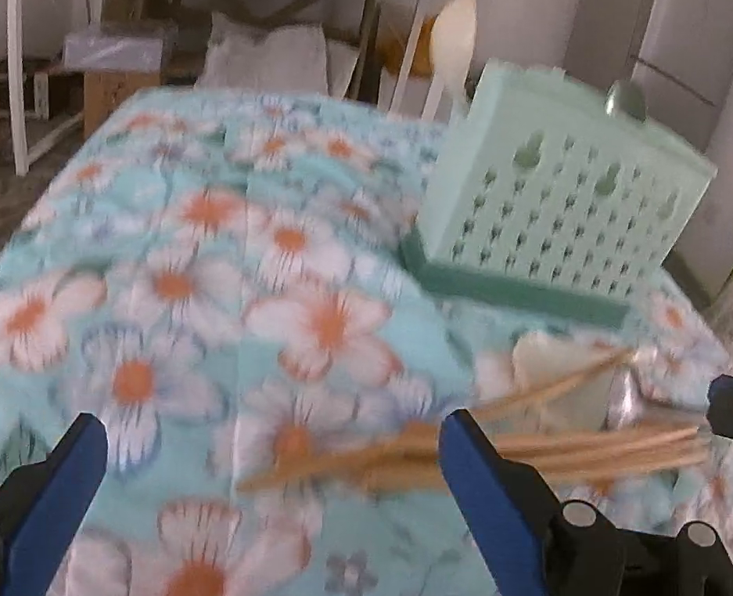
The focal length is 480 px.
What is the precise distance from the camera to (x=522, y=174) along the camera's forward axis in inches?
9.80

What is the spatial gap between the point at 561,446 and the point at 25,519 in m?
0.208

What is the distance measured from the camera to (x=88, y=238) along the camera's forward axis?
0.772ft

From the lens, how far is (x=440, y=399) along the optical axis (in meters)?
0.219

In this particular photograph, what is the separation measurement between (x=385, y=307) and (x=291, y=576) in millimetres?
141

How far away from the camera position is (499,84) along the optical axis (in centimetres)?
21.5

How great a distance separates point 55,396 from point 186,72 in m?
1.343

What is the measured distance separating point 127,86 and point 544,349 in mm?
1311

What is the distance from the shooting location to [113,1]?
1.360m

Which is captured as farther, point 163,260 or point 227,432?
point 163,260

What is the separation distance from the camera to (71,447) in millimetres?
84

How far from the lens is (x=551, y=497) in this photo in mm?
84

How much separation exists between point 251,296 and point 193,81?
1.316 metres

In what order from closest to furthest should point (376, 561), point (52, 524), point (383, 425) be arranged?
point (52, 524)
point (376, 561)
point (383, 425)

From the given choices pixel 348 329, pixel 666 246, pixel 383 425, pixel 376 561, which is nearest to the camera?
pixel 376 561

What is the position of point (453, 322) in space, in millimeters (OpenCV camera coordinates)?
(49, 13, 265)

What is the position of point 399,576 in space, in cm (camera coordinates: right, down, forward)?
(1.5, 9.5, 14.5)

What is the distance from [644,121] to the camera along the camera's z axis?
279mm

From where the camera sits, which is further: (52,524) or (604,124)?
(604,124)

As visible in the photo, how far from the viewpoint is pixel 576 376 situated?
0.756 feet

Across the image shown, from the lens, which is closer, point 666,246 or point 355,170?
point 666,246

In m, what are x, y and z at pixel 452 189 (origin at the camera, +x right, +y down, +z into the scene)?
(0.049, -0.059, 0.260)

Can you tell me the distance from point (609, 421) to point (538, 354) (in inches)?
2.42
